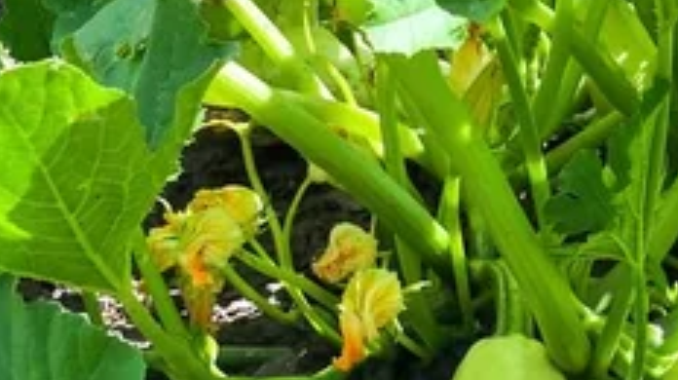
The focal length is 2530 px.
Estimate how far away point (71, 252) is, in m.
1.190
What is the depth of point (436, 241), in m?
1.421
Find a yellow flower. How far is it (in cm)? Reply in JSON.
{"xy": [206, 244], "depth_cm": 137.5}
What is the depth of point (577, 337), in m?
1.353
